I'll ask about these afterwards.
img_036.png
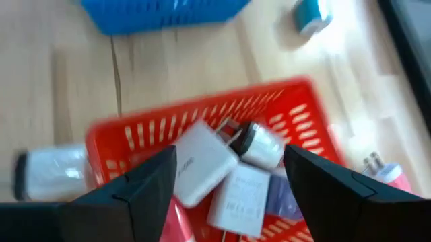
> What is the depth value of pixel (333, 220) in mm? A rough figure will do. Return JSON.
{"estimate_mm": 70}
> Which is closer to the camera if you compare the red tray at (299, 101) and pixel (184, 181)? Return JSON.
{"estimate": "pixel (184, 181)"}
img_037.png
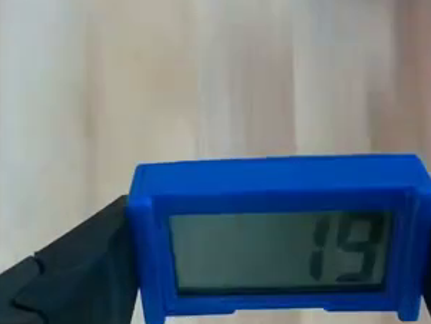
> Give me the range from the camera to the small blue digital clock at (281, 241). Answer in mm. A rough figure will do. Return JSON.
{"estimate_mm": 93}
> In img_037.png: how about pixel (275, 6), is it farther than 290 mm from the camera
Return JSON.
{"estimate": false}
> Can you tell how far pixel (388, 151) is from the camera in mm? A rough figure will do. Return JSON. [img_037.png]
{"estimate_mm": 194}
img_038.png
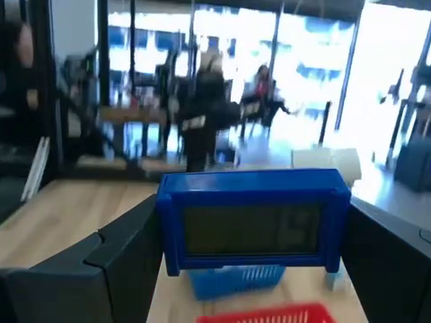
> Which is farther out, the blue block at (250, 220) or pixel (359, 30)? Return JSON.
{"estimate": "pixel (359, 30)"}
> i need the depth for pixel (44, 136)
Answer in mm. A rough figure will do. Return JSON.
{"estimate_mm": 715}
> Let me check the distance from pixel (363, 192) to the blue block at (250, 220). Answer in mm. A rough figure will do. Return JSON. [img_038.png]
{"estimate_mm": 3342}
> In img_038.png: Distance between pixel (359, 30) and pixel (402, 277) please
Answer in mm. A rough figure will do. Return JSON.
{"estimate_mm": 4638}
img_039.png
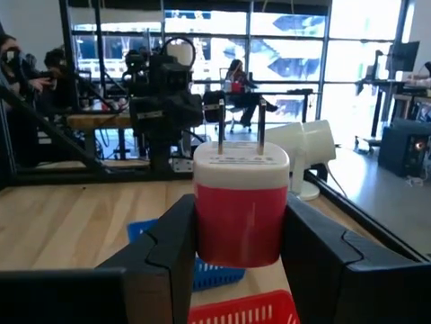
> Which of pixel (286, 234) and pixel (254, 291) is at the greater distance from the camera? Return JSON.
{"estimate": "pixel (254, 291)"}
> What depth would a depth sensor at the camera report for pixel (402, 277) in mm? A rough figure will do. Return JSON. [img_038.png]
{"estimate_mm": 66}
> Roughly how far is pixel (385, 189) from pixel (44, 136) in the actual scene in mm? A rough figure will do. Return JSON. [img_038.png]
{"estimate_mm": 3363}
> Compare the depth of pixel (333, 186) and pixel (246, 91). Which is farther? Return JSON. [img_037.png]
{"estimate": "pixel (246, 91)"}
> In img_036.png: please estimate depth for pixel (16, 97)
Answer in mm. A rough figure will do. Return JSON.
{"estimate_mm": 152}
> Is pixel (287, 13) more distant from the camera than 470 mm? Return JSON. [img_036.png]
{"estimate": false}
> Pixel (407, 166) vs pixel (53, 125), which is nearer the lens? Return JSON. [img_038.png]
{"estimate": "pixel (53, 125)"}
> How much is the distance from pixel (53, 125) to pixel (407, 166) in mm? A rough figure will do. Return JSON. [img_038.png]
{"estimate_mm": 3592}
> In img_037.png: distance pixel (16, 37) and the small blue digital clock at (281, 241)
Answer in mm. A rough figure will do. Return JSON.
{"estimate_mm": 176}
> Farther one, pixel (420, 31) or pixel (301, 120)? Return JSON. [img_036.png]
{"estimate": "pixel (420, 31)"}
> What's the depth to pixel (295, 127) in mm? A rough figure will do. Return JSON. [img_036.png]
{"estimate_mm": 180}
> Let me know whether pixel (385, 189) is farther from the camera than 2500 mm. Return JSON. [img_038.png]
{"estimate": true}
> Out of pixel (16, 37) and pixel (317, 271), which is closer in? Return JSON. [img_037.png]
{"estimate": "pixel (317, 271)"}
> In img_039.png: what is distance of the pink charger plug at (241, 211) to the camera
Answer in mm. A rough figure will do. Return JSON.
{"estimate_mm": 89}
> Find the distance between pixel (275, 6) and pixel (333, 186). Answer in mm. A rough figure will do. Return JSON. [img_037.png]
{"estimate_mm": 135}
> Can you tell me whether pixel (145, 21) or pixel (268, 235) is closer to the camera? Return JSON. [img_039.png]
{"estimate": "pixel (268, 235)"}
